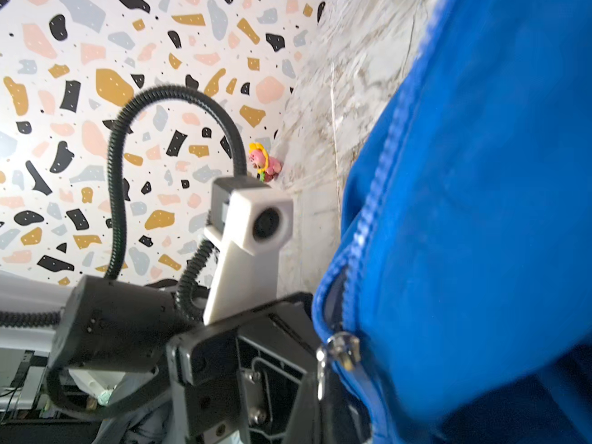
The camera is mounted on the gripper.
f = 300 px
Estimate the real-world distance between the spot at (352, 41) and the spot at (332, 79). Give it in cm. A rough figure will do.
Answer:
Roughly 6 cm.
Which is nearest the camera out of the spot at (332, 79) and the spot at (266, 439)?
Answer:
The spot at (266, 439).
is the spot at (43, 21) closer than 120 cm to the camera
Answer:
Yes.
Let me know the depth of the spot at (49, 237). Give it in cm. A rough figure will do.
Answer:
Roughly 63 cm.
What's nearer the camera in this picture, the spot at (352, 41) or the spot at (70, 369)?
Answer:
The spot at (70, 369).
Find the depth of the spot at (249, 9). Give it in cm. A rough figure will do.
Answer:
Roughly 60 cm.
